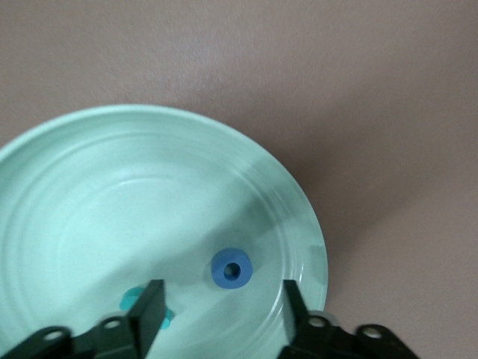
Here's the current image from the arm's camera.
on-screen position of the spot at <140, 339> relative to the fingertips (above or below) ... below
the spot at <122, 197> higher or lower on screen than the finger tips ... higher
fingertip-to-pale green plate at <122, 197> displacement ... 56 millimetres left; 54 millimetres up; 0 millimetres forward
